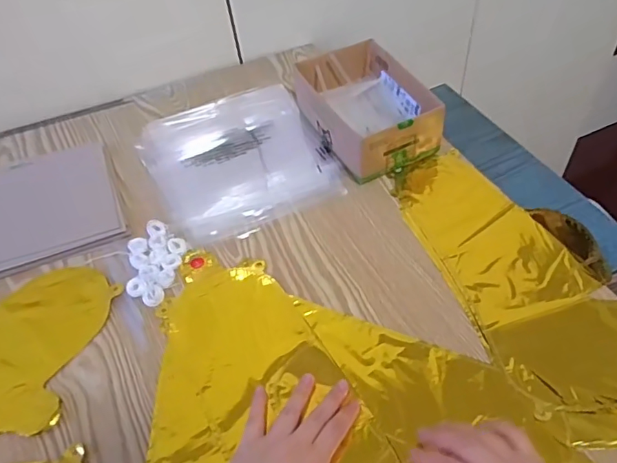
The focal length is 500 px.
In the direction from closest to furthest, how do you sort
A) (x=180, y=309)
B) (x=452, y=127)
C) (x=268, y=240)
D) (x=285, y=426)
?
(x=285, y=426)
(x=180, y=309)
(x=268, y=240)
(x=452, y=127)

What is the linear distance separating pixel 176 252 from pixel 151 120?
0.898ft

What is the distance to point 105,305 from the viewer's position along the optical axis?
542 mm

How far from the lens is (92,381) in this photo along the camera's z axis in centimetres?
48.8

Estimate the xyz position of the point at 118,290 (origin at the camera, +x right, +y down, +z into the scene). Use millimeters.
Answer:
(-198, 65, 547)

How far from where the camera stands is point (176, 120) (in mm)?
760

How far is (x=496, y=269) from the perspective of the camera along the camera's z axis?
525 millimetres

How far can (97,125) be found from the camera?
0.764 meters

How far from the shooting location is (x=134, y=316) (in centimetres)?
52.6

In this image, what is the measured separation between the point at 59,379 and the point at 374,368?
0.303m

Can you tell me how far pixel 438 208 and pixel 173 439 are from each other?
0.386 metres

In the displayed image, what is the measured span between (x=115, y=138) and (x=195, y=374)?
403 mm

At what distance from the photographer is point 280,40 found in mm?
904

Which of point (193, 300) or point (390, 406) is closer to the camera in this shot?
point (390, 406)

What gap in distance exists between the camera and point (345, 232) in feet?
1.919

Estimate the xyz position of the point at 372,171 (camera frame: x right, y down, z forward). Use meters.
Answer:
(0.081, -0.072, 0.615)

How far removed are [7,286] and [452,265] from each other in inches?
19.22

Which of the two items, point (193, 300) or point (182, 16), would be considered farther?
point (182, 16)

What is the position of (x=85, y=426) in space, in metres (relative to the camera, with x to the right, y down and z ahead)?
(-0.201, 0.178, 0.458)

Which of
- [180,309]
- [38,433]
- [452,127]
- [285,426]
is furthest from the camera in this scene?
[452,127]

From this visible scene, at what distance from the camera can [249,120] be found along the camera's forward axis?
74.6 cm

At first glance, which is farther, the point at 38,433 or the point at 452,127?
the point at 452,127

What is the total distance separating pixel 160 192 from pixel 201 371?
0.861 ft
